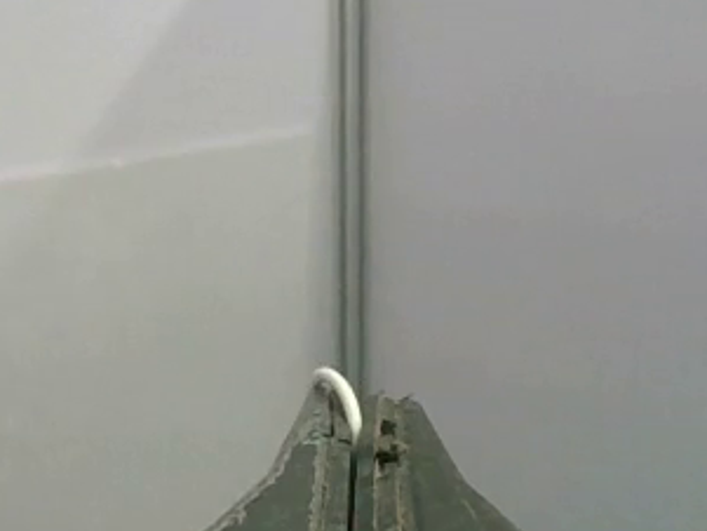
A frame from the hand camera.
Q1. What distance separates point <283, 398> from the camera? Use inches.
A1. 44 inches.

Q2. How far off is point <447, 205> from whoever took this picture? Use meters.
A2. 1.07 meters.

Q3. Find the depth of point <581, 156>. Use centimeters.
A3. 96 centimeters.

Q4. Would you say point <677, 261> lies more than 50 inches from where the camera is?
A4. No.

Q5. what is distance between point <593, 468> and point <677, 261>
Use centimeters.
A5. 24 centimeters.

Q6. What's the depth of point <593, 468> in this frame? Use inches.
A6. 41 inches.

